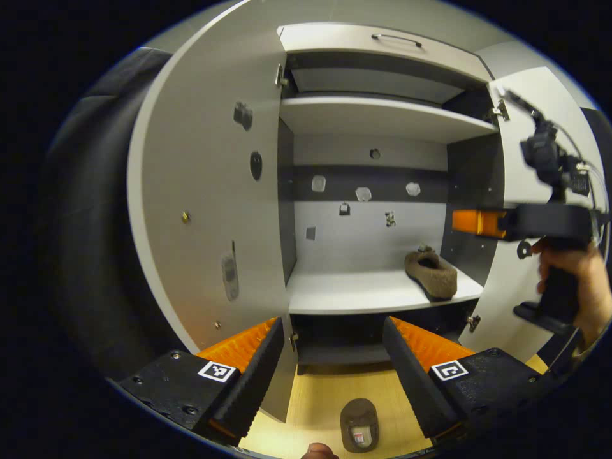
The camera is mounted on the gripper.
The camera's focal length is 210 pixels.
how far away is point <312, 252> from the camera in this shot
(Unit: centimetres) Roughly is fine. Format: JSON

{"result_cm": 65}

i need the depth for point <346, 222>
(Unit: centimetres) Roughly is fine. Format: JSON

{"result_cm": 61}

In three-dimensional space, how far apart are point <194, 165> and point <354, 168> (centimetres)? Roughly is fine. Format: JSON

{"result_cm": 52}

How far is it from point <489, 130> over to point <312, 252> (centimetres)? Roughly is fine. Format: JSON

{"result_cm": 64}

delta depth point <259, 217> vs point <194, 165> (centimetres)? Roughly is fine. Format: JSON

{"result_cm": 14}

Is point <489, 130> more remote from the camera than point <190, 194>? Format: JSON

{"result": true}

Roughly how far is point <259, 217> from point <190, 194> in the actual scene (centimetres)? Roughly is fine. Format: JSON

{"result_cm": 15}

